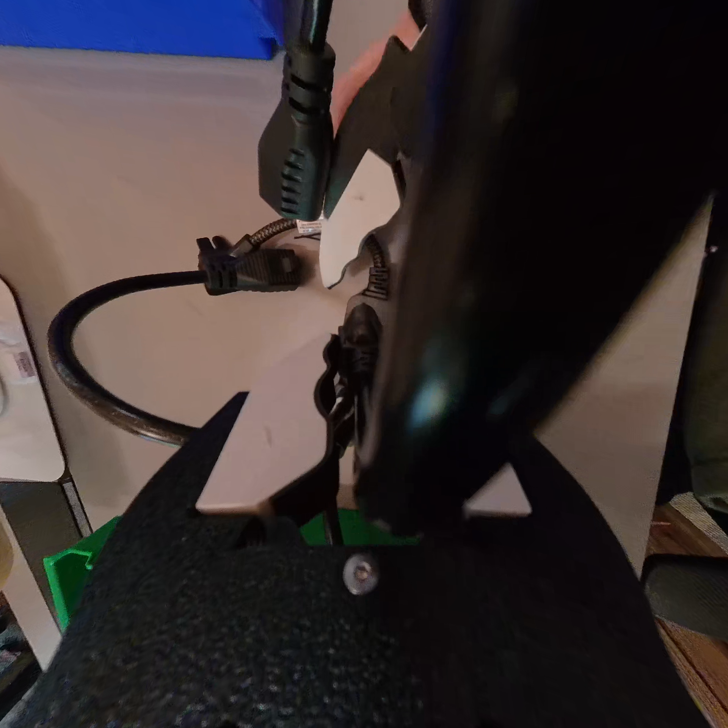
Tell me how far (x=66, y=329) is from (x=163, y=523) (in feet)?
0.37

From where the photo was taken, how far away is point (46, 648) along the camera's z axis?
43.5 cm

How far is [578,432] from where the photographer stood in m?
0.26

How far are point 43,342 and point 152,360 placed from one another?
0.375ft

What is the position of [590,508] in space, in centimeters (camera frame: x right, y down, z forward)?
(4.6, 3.0, 6.2)

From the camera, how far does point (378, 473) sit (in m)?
0.07

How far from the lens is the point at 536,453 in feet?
0.24

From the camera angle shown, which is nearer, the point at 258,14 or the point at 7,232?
the point at 258,14

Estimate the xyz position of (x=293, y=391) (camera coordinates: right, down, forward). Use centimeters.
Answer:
(-2.1, 0.8, 9.3)

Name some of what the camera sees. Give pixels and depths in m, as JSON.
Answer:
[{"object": "black power plug", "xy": [360, 342], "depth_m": 0.128}, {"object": "blue bin", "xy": [138, 23], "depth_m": 0.184}]

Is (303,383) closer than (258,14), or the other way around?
(303,383)

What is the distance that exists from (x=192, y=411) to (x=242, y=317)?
112 millimetres

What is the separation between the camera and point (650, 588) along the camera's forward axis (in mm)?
305

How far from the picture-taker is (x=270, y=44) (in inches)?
7.93

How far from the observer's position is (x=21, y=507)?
364mm

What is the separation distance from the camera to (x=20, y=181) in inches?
10.16

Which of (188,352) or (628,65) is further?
(188,352)

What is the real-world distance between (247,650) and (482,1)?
0.09m
